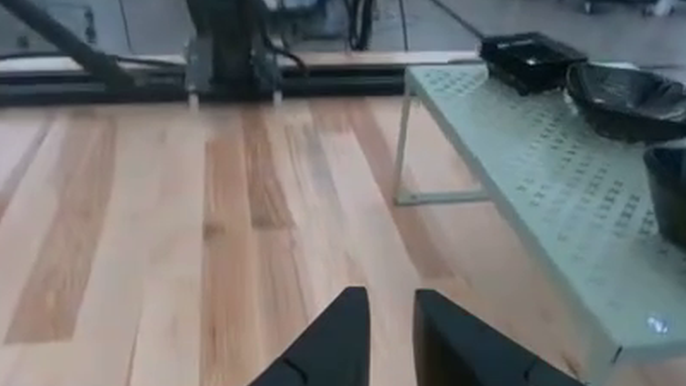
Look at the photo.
How far are the spot at pixel (x=285, y=335) and the spot at pixel (x=513, y=196) from each other? Answer in mm. Return JSON.
=> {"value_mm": 190}
Under 200 mm from the camera, the spot at pixel (x=513, y=196)? Return JSON.
=> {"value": false}
Compare the depth of the spot at pixel (x=436, y=199) and the spot at pixel (x=285, y=335); which is closer to the camera? Return JSON.
=> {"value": "spot at pixel (x=285, y=335)"}
